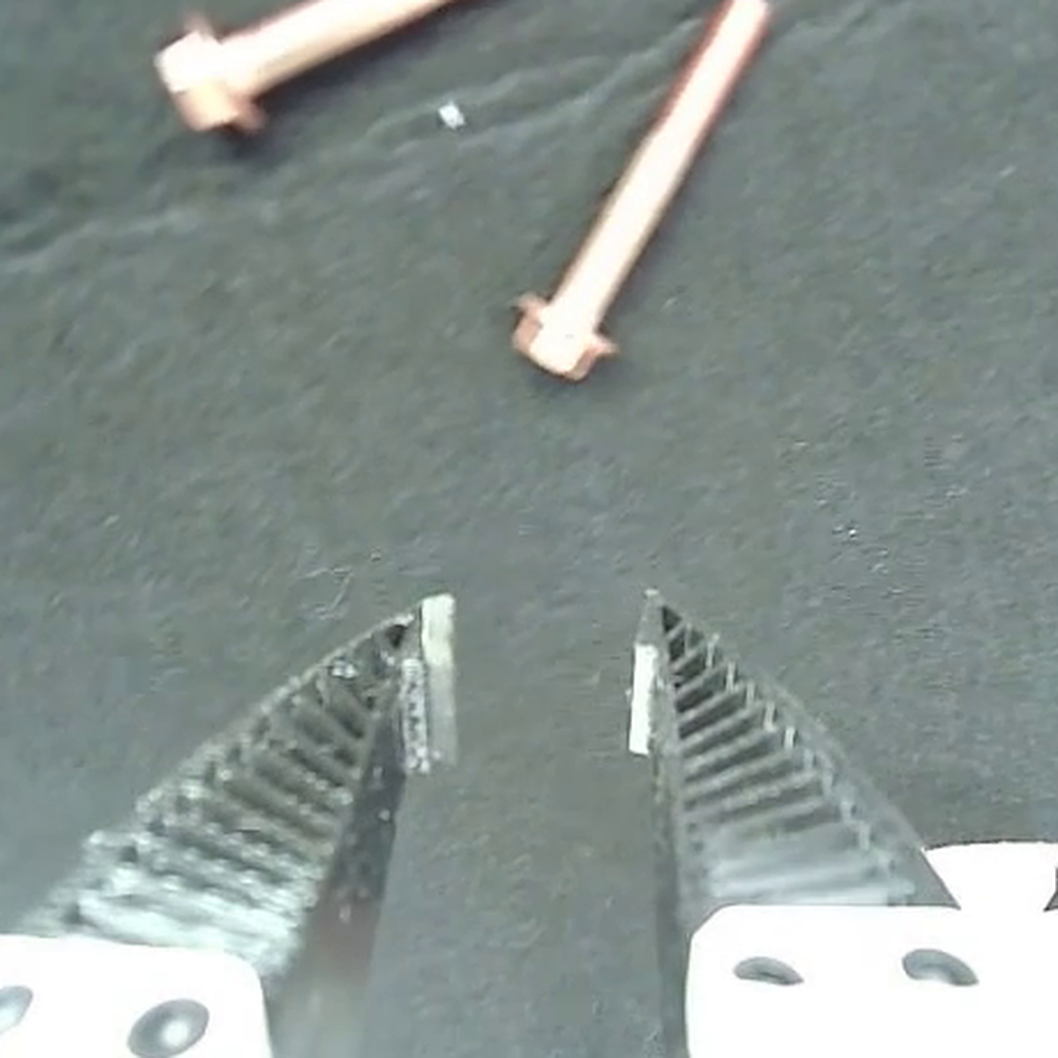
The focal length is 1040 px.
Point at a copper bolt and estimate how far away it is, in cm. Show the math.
Position in the image: (558, 330)
Edge pixels: (540, 366), (757, 47)
Size in pixels = sqrt((757 - 540)^2 + (366 - 47)^2) = 386 px
Actual size ≈ 6.6 cm
Depth = focal length * actual size / size in pixels = 1040 * 6.6 / 386 = 17.8 cm
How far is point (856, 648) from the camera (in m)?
0.226
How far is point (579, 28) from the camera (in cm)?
17.8
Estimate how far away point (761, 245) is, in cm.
19.3
